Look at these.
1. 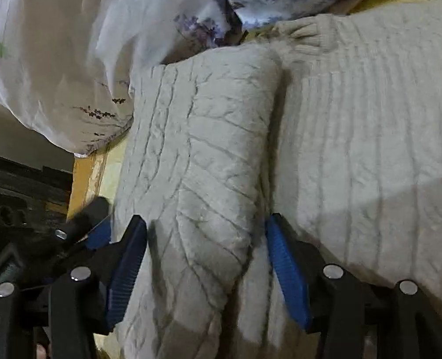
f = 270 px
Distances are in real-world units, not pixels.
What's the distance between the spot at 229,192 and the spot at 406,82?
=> Looks like 4 inches.
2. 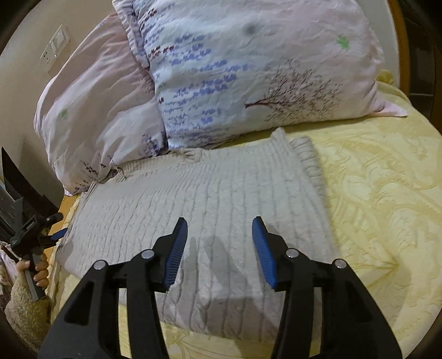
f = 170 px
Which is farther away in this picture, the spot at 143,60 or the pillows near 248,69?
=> the spot at 143,60
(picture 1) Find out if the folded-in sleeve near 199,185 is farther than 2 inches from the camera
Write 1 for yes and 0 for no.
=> 1
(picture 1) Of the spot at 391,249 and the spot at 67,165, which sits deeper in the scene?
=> The spot at 67,165 is the farther one.
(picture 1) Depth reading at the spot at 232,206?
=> Depth: 5 inches.
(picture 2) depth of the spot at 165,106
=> I'd say 10 inches.
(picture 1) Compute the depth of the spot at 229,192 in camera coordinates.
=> Maybe 5 inches.
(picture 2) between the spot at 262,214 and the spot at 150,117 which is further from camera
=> That's the spot at 150,117.
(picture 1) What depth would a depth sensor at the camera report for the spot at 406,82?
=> 4 inches.
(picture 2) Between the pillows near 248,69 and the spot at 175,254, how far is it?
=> It's about 8 inches.
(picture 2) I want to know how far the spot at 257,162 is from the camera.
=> Approximately 8 inches.
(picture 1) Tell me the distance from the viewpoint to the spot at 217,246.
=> Approximately 5 inches.
